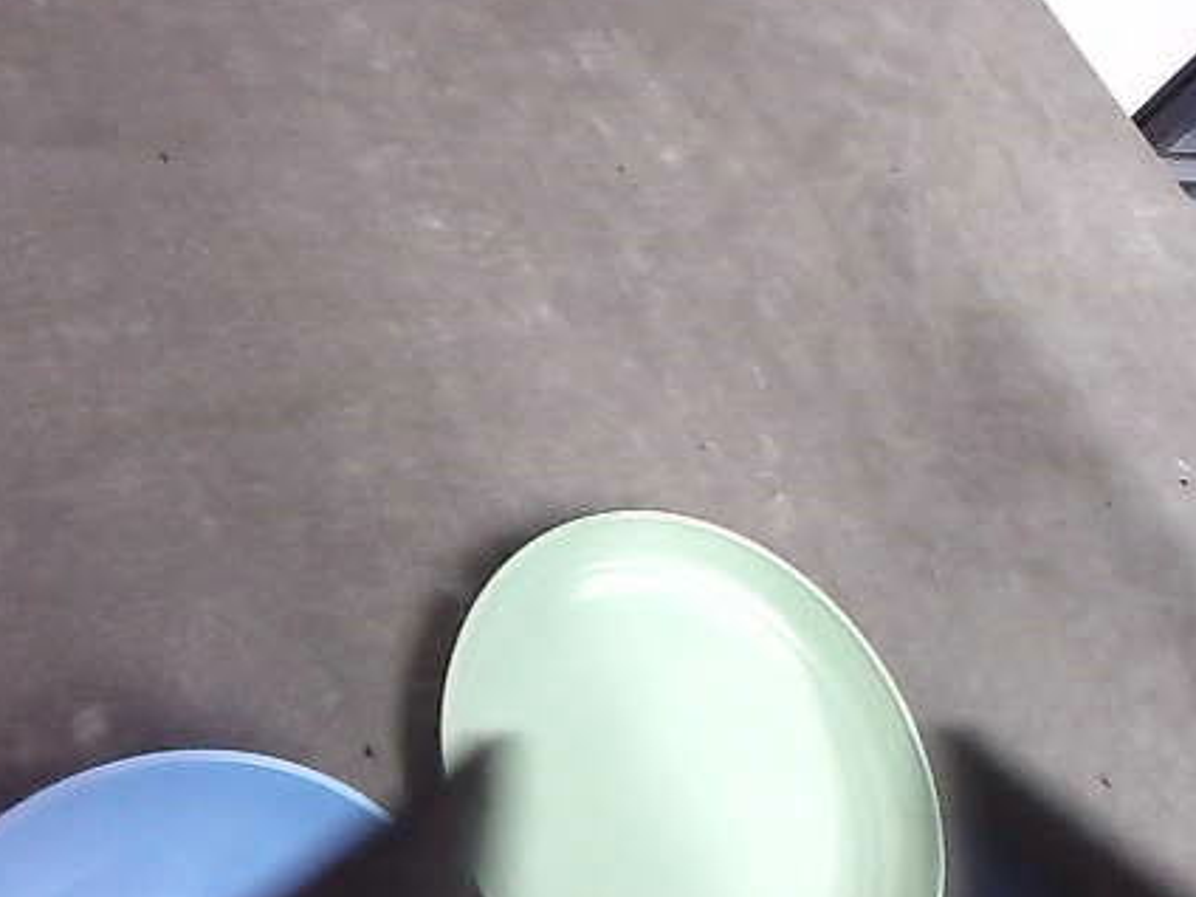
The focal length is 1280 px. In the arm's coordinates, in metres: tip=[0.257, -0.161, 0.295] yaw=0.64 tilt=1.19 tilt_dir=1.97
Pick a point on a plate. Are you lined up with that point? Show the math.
Plate: pixel (136, 864)
Going straight down, the gripper lands: below the picture
Offset right in the picture ≈ -0.032 m
Offset up in the picture ≈ 0.090 m
Picture right, in the arm's axes = (cos(yaw), sin(yaw)) = (cos(0.64), sin(0.64)) = (0.802, 0.597)
Picture up, in the arm's axes = (-sin(yaw), cos(yaw)) = (-0.597, 0.802)
Move = offset right × picture right + offset up × picture up = -0.032 × (0.802, 0.597) + 0.090 × (-0.597, 0.802) = (-0.079, 0.053) m
Target = tip + move = (0.257, -0.161) + (-0.079, 0.053) = (0.178, -0.108) m
Length of the move = √((-0.079)² + 0.053²) = 0.095 m
Lined up (within 0.02 m)? 0.095 ≥ 0.02, so no
